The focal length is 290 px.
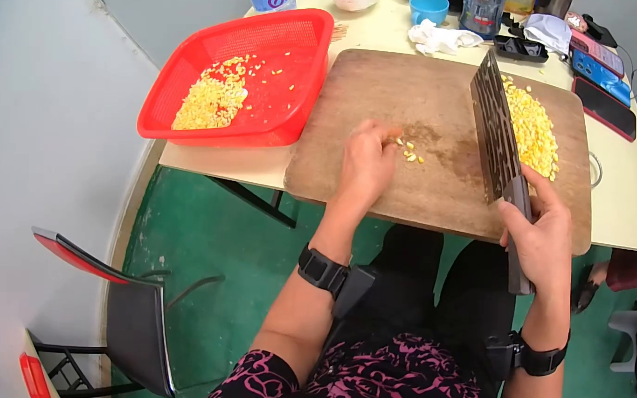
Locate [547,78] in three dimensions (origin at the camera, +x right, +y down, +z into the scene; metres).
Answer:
(0.417, -0.233, 0.374)

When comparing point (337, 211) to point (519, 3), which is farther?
point (519, 3)

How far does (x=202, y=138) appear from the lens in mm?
457

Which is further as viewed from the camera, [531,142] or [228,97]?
[228,97]

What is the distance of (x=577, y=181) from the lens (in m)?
0.284

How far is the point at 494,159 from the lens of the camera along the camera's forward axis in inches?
11.49

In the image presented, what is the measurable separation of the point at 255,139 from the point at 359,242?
790 mm

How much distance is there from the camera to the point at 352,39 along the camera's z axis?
51.2 cm

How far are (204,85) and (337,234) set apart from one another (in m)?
0.459

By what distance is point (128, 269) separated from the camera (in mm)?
1386

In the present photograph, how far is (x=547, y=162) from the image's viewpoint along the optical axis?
0.976ft

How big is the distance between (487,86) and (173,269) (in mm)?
1496

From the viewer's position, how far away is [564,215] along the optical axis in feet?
0.610

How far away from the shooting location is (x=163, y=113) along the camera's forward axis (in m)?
0.532

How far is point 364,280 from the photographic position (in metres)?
0.301

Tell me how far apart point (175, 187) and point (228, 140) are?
125.5 centimetres

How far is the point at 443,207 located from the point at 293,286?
20.8 centimetres

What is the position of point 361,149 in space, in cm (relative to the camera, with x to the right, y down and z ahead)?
(4.6, -5.4, 30.8)

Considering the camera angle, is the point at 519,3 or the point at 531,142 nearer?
the point at 531,142

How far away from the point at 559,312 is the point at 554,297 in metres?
0.020

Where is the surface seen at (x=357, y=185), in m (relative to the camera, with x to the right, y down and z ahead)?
(0.043, -0.015, 0.311)

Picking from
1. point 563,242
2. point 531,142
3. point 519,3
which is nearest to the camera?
point 563,242

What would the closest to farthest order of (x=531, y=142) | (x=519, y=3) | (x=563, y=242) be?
(x=563, y=242) < (x=531, y=142) < (x=519, y=3)
